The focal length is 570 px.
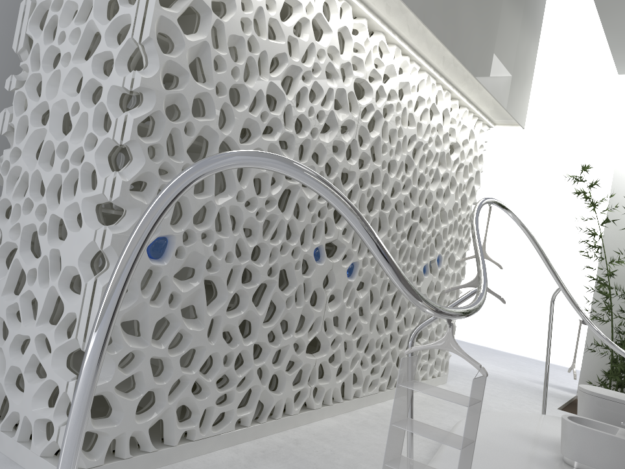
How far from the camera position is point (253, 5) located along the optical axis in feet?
10.8

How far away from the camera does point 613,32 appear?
19.1 feet

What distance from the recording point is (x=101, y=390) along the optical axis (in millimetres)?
2812

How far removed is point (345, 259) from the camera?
4.64 meters

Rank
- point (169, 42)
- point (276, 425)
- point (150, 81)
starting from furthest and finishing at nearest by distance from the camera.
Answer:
point (276, 425) → point (169, 42) → point (150, 81)

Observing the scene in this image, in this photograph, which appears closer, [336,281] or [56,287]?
[56,287]

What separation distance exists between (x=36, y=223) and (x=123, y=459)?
1.33 m

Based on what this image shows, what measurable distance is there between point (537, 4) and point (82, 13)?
5230 millimetres

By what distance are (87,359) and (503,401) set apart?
5.71 meters

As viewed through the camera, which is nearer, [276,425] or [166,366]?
[166,366]

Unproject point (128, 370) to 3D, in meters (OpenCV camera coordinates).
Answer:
(-0.95, 0.70, 2.96)

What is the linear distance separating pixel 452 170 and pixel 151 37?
13.6 ft

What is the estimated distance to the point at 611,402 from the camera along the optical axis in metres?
4.44

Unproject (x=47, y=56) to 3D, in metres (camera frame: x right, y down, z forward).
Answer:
(-1.50, -1.01, 3.25)

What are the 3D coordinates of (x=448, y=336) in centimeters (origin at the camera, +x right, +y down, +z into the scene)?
(65, 49, 275)

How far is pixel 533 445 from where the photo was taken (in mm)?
4412

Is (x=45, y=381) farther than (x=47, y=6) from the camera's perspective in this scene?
No

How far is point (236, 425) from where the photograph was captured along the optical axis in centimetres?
382

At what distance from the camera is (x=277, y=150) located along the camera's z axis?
368 centimetres

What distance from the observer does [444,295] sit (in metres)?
6.47

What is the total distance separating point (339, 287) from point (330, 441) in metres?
1.14

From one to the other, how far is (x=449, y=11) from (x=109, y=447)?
393 cm

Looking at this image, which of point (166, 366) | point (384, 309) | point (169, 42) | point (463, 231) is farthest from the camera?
point (463, 231)
